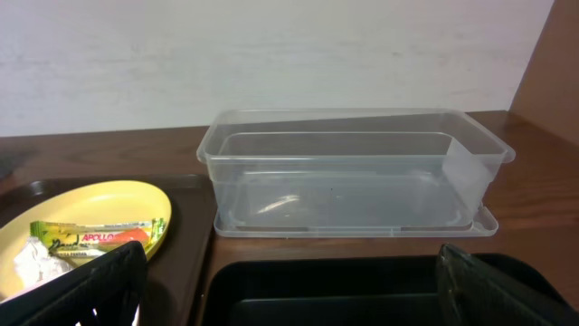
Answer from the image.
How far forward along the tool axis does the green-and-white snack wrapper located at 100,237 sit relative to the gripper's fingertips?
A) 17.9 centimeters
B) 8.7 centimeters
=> A
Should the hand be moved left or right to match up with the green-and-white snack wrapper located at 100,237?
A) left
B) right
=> A
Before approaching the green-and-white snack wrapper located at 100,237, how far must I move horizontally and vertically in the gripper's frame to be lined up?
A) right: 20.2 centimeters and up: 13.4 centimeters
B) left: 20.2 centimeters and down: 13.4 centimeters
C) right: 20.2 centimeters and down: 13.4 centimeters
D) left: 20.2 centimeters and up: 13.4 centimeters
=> B
